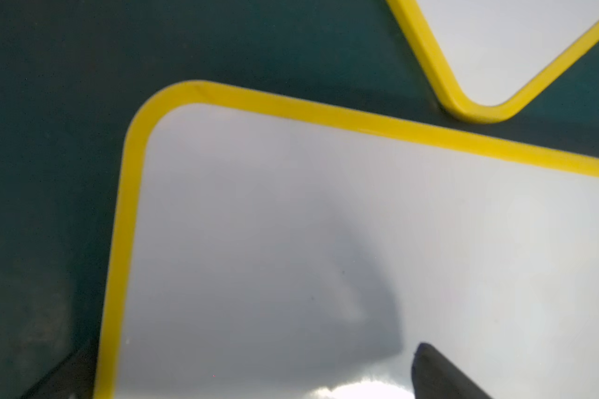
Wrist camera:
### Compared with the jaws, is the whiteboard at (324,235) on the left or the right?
right

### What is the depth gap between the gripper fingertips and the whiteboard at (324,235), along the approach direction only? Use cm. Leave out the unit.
1.6

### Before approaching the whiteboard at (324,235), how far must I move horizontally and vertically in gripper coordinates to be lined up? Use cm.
right: 2.1, up: 2.6

